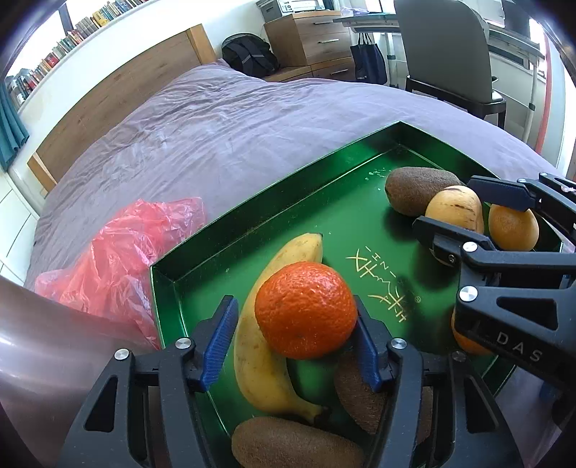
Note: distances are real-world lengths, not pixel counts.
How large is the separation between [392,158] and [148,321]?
277 millimetres

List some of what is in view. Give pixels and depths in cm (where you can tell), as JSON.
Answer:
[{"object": "orange tangerine", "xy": [306, 310], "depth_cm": 8.5}, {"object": "banana", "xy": [266, 346]}, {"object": "green tray", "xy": [252, 212], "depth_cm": 19.1}, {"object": "shiny metal jug", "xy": [47, 346]}, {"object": "crumpled pink plastic sheet", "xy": [115, 259], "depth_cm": 16.3}]

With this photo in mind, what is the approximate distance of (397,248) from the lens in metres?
0.151

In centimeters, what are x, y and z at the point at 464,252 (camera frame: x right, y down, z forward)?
(7.7, 0.4, 7.5)

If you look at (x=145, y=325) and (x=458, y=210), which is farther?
(x=145, y=325)

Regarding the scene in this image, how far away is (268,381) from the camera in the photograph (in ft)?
0.327

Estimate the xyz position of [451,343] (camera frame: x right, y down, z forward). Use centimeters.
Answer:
(10.3, 6.3, 10.1)

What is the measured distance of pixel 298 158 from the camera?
240 mm

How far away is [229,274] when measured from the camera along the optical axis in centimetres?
18.0

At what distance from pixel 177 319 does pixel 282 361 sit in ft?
0.335

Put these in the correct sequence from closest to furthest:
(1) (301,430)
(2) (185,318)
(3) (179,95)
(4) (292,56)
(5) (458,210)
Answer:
1. (1) (301,430)
2. (5) (458,210)
3. (2) (185,318)
4. (3) (179,95)
5. (4) (292,56)

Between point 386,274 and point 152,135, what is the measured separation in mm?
796

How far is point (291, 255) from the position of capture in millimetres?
140

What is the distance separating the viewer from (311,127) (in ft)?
0.921

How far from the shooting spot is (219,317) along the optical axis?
0.094m

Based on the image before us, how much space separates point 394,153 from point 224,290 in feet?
0.727

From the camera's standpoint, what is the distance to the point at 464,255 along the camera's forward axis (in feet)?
0.243

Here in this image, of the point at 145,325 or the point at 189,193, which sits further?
the point at 189,193
